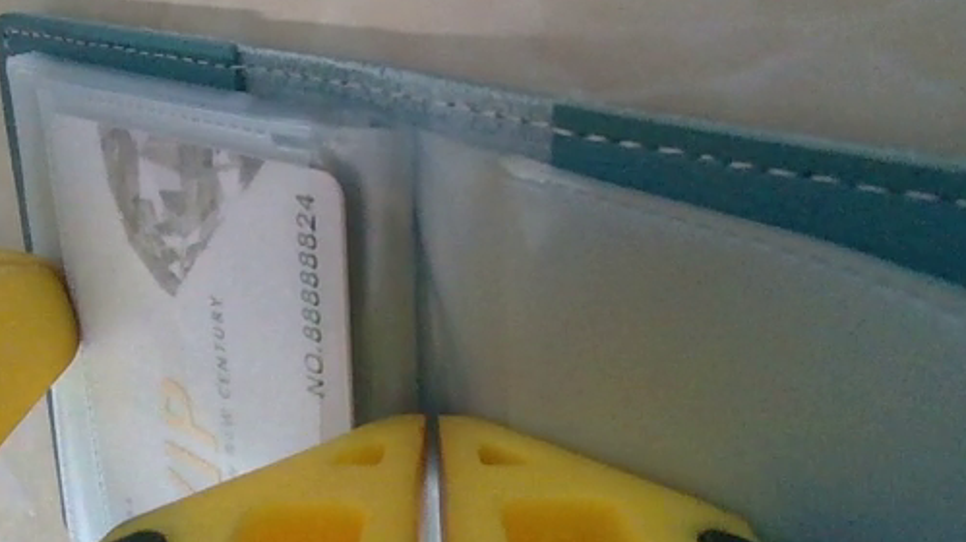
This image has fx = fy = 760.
### in the cam frame, jaws up or down toward the white credit card
Reply in plain English.
Up in the wrist-cam view.

### Camera distance of the card holder at (794, 331)? Reply in plain English.
It's about 6 cm away.

### how far left right up down to get on the card holder at (794, 331)
Reply in plain English.
3 cm to the right and 3 cm up to line up with the card holder at (794, 331).

